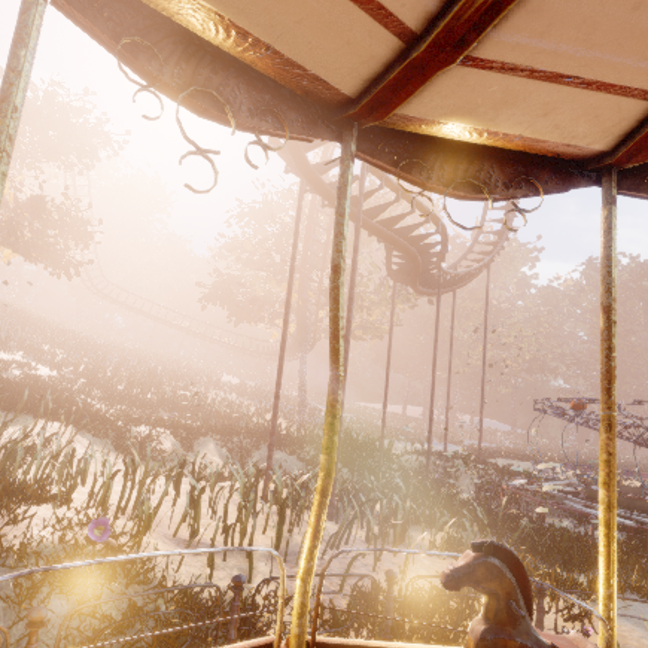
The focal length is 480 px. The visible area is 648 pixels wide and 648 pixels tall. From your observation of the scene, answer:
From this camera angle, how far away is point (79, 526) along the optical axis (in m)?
6.82

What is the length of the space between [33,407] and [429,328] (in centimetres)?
6188

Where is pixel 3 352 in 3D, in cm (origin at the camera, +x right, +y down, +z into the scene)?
(-1976, 173, 2780)

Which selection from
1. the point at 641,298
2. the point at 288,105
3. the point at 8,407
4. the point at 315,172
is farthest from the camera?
the point at 641,298

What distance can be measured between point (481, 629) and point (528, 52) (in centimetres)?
279

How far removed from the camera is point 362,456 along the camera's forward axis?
23178 millimetres

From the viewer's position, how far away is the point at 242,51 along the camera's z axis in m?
2.81

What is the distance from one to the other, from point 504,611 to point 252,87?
320 cm

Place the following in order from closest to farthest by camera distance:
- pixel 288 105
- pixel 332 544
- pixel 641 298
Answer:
1. pixel 288 105
2. pixel 332 544
3. pixel 641 298

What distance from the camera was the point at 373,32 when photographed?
244cm

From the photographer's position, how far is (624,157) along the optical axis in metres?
3.33

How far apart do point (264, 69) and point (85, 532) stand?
22.4ft

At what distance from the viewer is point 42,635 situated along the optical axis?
5219mm

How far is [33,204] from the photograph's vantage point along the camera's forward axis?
73.1ft

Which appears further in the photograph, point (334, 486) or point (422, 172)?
point (334, 486)

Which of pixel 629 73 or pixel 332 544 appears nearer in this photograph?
pixel 629 73

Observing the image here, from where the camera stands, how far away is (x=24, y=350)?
92.6 feet

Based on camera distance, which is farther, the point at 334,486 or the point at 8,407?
the point at 8,407

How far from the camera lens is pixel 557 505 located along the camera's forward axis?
50.1ft

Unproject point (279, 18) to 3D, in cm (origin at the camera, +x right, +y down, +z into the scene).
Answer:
(-24, -155, 240)

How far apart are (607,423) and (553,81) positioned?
2138 millimetres

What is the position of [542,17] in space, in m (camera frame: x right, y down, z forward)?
(1.00, -1.42, 2.30)

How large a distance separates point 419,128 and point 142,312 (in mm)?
50023
